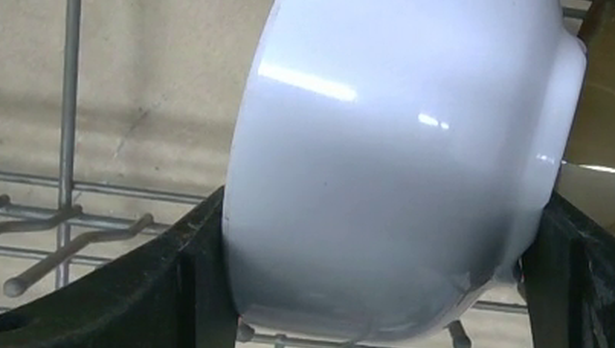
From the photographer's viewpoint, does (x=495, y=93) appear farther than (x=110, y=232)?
No

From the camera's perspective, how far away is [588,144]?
0.130 meters

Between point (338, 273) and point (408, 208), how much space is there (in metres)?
0.019

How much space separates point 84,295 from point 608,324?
0.070m

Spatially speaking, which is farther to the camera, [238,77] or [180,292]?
[238,77]

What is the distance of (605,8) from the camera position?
0.488 ft

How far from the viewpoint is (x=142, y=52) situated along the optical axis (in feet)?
0.882

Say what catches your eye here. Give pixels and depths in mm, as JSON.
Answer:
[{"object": "white bowl", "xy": [391, 104], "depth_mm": 113}]

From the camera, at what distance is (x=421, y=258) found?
12.1cm

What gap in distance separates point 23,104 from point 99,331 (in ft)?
0.747

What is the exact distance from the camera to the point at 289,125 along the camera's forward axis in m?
0.114

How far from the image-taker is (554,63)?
0.400 ft

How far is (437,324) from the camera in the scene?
0.437 feet

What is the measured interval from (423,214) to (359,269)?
0.016 metres

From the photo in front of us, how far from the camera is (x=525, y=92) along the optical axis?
0.384ft

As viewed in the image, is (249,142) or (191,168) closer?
(249,142)

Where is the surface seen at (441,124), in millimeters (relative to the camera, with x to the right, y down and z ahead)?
(23, -9, 113)

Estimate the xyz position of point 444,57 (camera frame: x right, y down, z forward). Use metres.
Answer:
(0.024, -0.020, 0.113)
